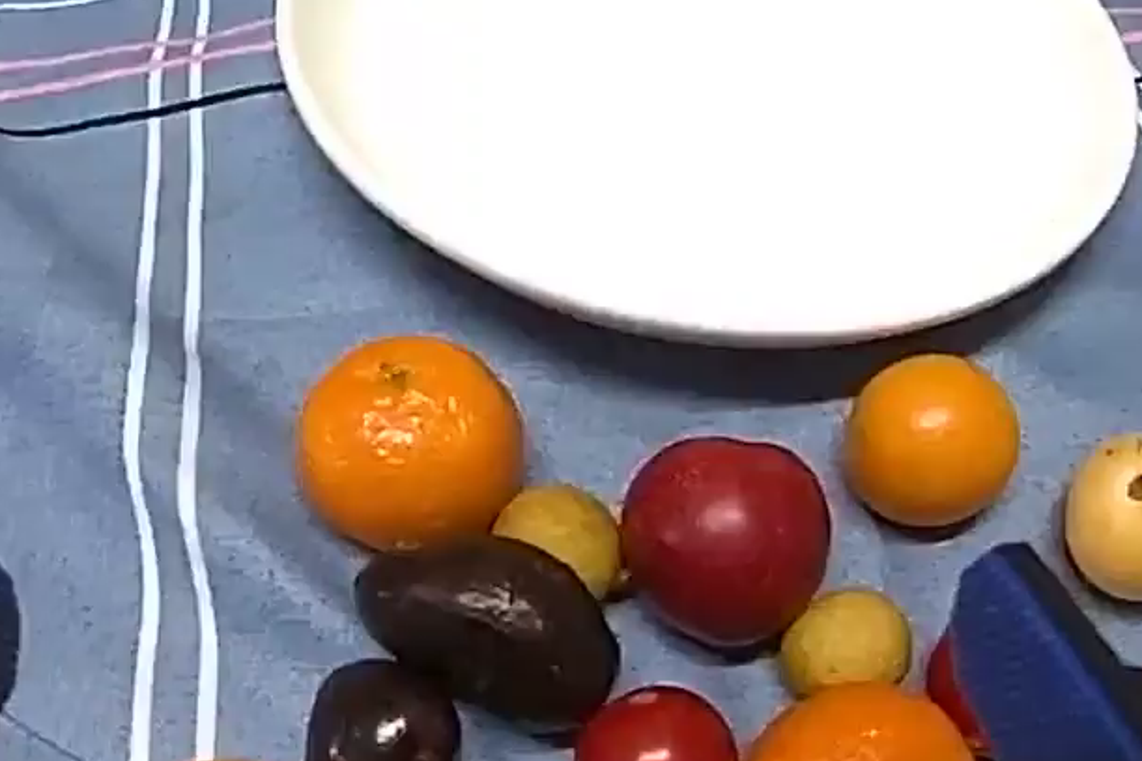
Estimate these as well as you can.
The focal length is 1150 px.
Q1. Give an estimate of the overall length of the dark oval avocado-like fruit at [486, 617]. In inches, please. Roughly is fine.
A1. 2 inches

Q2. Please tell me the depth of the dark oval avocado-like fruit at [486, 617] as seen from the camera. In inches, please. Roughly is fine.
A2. 7 inches

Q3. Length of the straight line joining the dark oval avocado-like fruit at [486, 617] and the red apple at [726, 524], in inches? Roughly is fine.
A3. 2 inches

